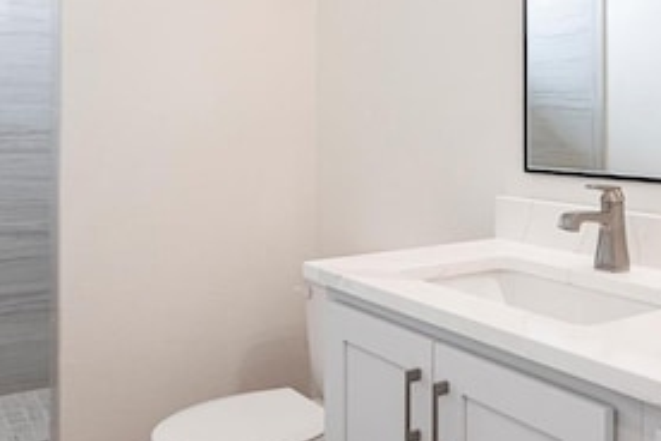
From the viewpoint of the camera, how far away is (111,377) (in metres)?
2.25

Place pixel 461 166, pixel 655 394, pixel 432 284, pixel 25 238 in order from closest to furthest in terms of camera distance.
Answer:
1. pixel 655 394
2. pixel 432 284
3. pixel 461 166
4. pixel 25 238

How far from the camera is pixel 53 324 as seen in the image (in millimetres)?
2152

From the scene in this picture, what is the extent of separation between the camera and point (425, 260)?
5.23ft

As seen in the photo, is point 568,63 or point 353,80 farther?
point 353,80

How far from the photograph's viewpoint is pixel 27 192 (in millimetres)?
3114

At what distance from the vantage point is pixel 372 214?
91.0 inches

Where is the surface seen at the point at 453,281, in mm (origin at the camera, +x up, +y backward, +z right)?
(-118, -1581, 251)

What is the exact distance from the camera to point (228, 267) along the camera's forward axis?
2428 mm

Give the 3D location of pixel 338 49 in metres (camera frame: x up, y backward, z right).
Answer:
(0.56, -2.39, 0.03)

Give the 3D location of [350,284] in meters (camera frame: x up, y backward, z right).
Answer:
(-0.11, -1.43, 0.04)

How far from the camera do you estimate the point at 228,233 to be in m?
2.42

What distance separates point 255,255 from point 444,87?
0.86 meters

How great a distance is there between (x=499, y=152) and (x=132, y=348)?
1213 mm

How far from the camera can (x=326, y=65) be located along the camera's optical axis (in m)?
2.46

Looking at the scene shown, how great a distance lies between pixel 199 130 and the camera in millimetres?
2319

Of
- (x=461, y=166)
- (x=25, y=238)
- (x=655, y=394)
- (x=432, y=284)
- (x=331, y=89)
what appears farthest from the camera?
(x=25, y=238)

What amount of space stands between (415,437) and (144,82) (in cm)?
137

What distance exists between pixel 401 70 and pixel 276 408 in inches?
38.6

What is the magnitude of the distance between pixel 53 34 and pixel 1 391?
179cm

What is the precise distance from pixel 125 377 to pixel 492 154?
1.25 meters

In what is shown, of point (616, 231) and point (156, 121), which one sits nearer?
point (616, 231)

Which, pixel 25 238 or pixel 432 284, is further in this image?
pixel 25 238
